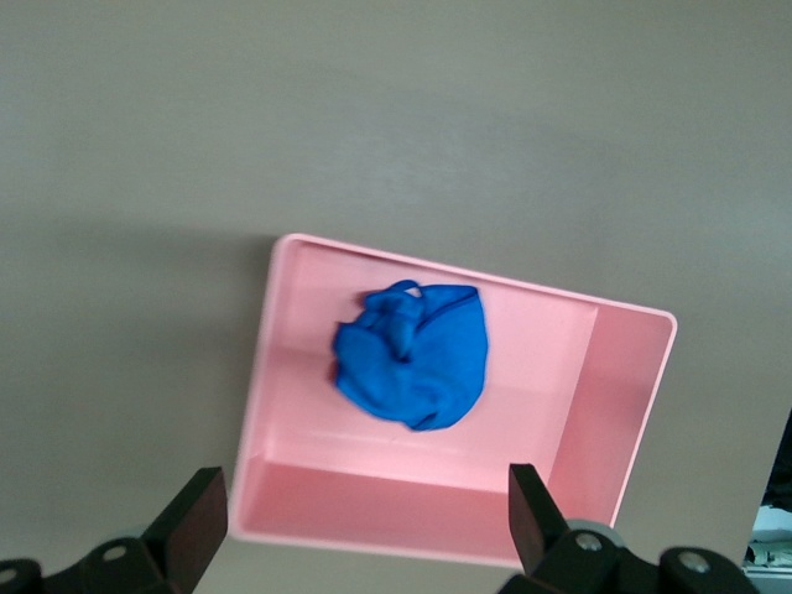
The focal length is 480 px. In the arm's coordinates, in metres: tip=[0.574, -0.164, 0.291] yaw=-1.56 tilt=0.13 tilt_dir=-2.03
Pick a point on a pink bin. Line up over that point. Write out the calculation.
Pink bin: at (543, 371)
Spot straight below the gripper: (347, 309)
Offset right in the image ≈ 0.197 m
Offset up in the image ≈ -0.074 m
Image right, in the arm's axes = (cos(yaw), sin(yaw)) = (cos(-1.56), sin(-1.56)) = (0.011, -1.000)
Image up, in the arm's axes = (-sin(yaw), cos(yaw)) = (1.000, 0.011)
Move = offset right × image right + offset up × image up = 0.197 × (0.011, -1.000) + (-0.074) × (1.000, 0.011) = (-0.072, -0.198) m
Target = tip + move = (0.574, -0.164) + (-0.072, -0.198) = (0.502, -0.362) m
Length of the move = √((-0.072)² + (-0.198)²) = 0.211 m
Already lined up (within 0.02 m)? 0.211 ≥ 0.02, so no
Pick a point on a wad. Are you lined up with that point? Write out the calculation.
Wad: at (413, 353)
Spot straight below the gripper: (347, 309)
Offset right in the image ≈ 0.056 m
Offset up in the image ≈ -0.033 m
Image right, in the arm's axes = (cos(yaw), sin(yaw)) = (cos(-1.56), sin(-1.56)) = (0.011, -1.000)
Image up, in the arm's axes = (-sin(yaw), cos(yaw)) = (1.000, 0.011)
Move = offset right × image right + offset up × image up = 0.056 × (0.011, -1.000) + (-0.033) × (1.000, 0.011) = (-0.032, -0.056) m
Target = tip + move = (0.574, -0.164) + (-0.032, -0.056) = (0.542, -0.220) m
Length of the move = √((-0.032)² + (-0.056)²) = 0.064 m
Lined up (within 0.02 m)? 0.064 ≥ 0.02, so no
